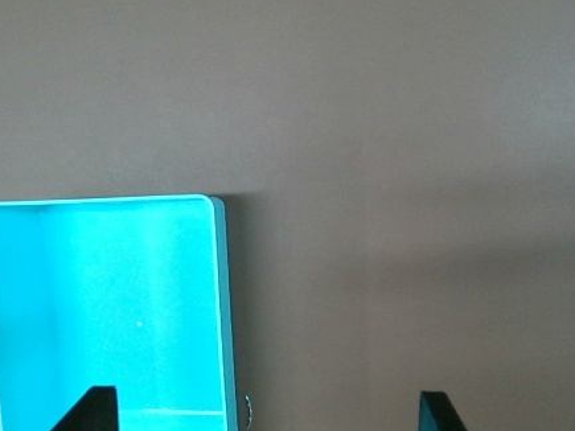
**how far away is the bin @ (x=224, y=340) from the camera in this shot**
542 mm

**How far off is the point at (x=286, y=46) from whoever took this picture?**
577 mm

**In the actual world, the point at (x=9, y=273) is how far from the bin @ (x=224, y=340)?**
247 mm

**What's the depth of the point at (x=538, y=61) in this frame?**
561 mm

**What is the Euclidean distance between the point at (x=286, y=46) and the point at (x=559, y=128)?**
321 mm

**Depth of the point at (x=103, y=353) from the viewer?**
626 mm

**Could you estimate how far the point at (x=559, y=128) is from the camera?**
566 mm

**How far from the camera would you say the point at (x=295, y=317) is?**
607 mm

